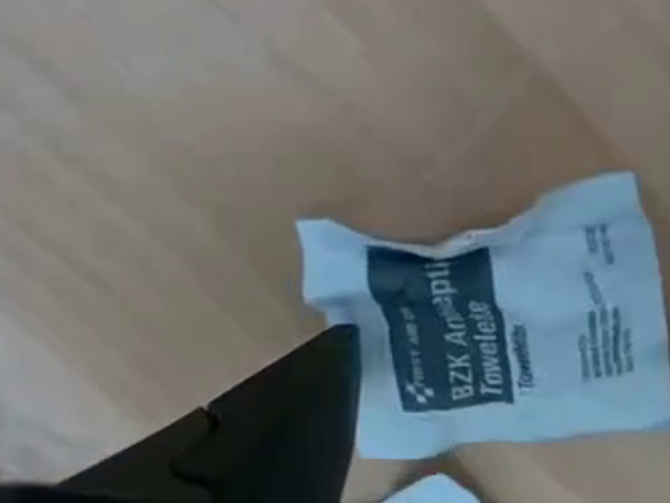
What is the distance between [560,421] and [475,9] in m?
0.07

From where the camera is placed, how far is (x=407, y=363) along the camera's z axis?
103 mm

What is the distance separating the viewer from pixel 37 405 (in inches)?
4.92

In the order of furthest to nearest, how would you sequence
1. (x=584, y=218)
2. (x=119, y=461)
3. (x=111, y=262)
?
(x=111, y=262)
(x=584, y=218)
(x=119, y=461)

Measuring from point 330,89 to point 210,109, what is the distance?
0.02 m

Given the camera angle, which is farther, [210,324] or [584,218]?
[210,324]

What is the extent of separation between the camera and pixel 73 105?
0.10 meters

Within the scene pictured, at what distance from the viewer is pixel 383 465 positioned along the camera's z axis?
11.5 centimetres

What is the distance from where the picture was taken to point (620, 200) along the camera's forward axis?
88 millimetres

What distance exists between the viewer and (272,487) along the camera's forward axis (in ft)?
0.24

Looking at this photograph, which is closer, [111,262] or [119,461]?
[119,461]

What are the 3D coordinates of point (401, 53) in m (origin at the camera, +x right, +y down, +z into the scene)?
(0.009, -0.028, 0.091)

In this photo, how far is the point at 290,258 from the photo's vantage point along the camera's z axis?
10.5 cm

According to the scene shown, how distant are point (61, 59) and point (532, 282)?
0.249 ft

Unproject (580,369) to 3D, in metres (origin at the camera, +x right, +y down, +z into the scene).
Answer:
(0.039, 0.019, 0.099)

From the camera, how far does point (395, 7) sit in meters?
0.09

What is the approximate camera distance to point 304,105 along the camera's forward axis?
9.6 cm

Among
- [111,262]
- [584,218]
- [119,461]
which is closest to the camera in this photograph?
[119,461]

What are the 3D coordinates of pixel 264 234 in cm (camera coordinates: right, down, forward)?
(-1.0, -0.3, 10.5)

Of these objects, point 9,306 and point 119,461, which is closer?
point 119,461

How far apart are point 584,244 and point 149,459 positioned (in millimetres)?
63

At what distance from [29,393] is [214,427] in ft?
0.21
